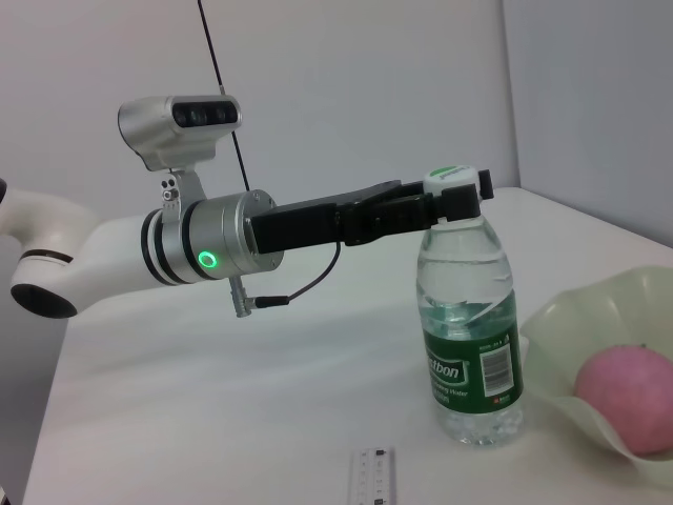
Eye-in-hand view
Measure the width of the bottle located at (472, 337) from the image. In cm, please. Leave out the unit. 5.6
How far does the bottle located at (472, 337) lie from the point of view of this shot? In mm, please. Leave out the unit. 381
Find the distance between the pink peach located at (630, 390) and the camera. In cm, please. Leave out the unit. 35.9
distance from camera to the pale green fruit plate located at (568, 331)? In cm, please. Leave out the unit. 44.7
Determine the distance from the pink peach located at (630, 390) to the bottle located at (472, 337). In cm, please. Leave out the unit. 9.0
